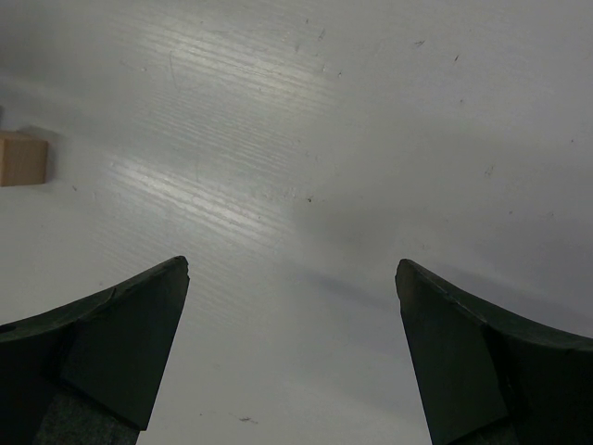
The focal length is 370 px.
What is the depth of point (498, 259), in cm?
19.0
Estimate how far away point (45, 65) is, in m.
0.234
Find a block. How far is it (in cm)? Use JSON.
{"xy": [23, 153], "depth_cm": 23.0}
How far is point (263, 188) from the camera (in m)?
0.214
